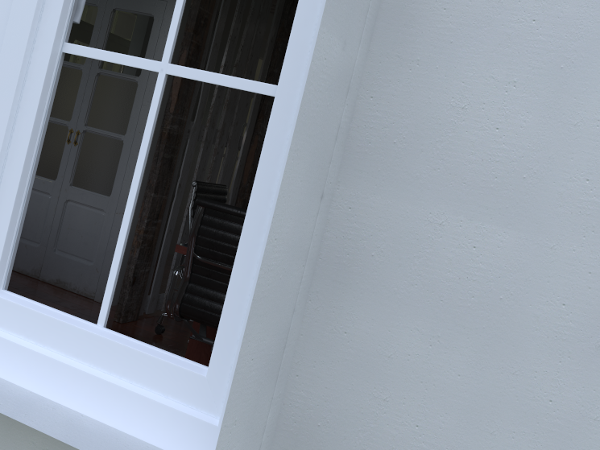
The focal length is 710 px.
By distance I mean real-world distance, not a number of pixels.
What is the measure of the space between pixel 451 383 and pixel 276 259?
405 millimetres

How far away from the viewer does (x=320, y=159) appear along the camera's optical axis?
4.33 ft

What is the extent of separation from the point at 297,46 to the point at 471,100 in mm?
344

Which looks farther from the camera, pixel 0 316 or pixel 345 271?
pixel 0 316

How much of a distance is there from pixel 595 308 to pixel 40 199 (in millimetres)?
4800

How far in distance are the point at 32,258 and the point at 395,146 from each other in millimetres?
4545

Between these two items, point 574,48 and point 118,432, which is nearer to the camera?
point 574,48

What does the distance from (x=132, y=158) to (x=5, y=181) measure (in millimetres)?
3505

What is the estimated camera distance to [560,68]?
1266 millimetres

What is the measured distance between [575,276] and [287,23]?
15.9ft

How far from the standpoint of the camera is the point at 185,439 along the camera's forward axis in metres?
1.39

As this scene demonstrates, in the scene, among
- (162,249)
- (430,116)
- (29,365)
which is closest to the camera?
(430,116)

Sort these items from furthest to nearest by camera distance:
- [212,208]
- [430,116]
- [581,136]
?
[212,208] > [430,116] > [581,136]

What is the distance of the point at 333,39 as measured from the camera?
1.23 metres

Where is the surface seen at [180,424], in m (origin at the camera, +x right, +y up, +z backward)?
(-0.23, -0.38, -1.39)

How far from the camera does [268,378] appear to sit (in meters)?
1.36

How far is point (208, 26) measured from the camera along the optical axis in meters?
4.70

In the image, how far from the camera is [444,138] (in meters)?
1.34

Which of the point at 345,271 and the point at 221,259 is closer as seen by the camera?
the point at 345,271

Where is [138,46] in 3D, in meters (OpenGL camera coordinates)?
(-1.16, 1.28, -5.07)

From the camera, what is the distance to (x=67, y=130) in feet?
17.3

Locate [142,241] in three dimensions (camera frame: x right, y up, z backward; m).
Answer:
(-1.02, -0.11, -4.69)

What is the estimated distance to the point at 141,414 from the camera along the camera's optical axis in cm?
143
